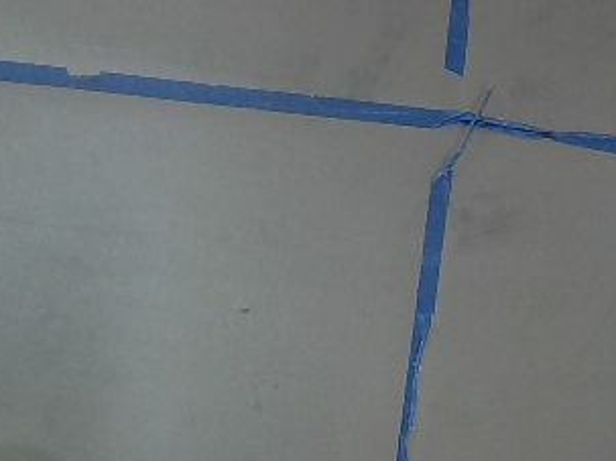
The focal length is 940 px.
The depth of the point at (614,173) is 46.9 cm.
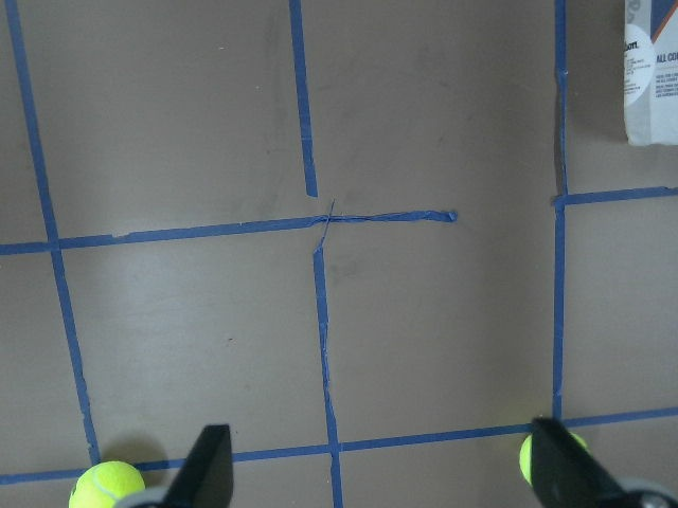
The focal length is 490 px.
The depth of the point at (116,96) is 43.6 cm.
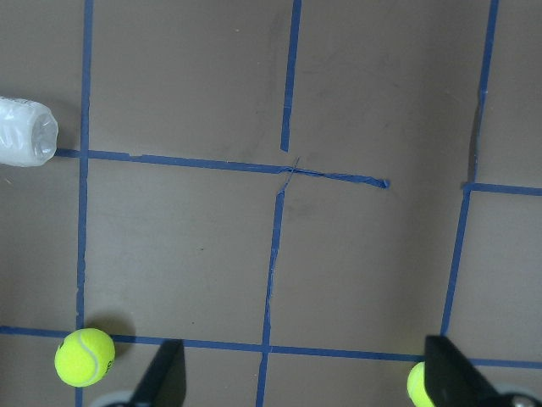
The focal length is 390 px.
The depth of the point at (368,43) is 47.2 cm.
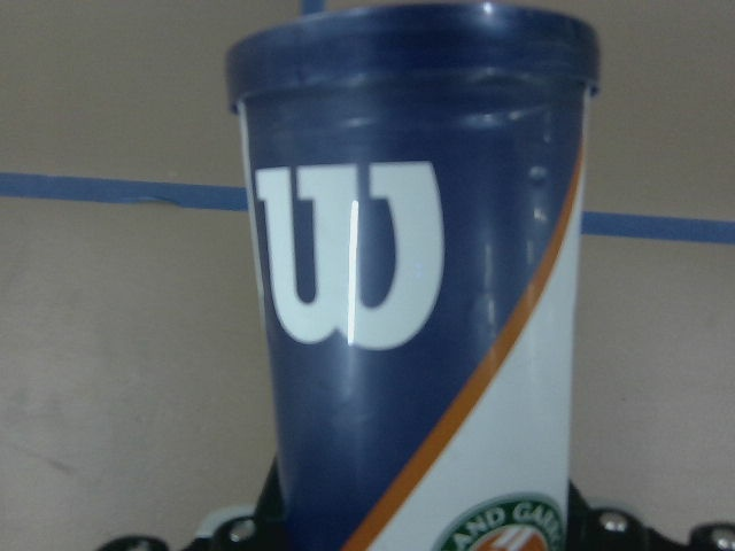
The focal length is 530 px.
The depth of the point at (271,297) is 10.2 cm.
